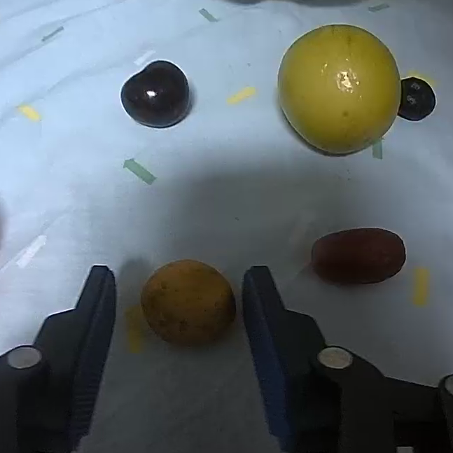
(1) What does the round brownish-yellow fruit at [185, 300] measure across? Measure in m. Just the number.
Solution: 0.026
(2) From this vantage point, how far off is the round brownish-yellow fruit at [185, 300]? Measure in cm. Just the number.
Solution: 11.2
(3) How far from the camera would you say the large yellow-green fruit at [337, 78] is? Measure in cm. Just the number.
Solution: 13.7
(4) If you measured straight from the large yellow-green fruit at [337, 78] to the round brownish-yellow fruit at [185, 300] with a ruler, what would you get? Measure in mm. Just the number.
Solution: 88
